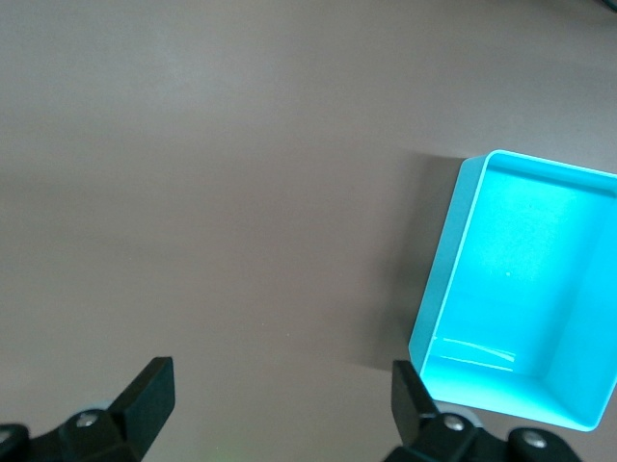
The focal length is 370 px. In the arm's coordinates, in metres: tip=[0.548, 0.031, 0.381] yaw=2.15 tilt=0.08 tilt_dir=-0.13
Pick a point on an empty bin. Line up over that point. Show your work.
Empty bin: pixel (439, 279)
Spot straight below the gripper: (314, 226)
Error right in the image: about 0.168 m
Error up in the image: about -0.066 m
Image right, in the arm's axes = (cos(yaw), sin(yaw)) = (cos(2.15), sin(2.15)) = (-0.547, 0.837)
Image up, in the arm's axes = (-sin(yaw), cos(yaw)) = (-0.837, -0.547)
Move = error right * image right + error up * image up = 0.168 * (-0.547, 0.837) + (-0.066) * (-0.837, -0.547) = (-0.037, 0.177) m
Target = tip + move = (0.548, 0.031) + (-0.037, 0.177) = (0.511, 0.208) m
Distance to move = sqrt((-0.037)^2 + 0.177^2) = 0.181 m
Lined up already (within 0.02 m)? 0.181 >= 0.02, so no
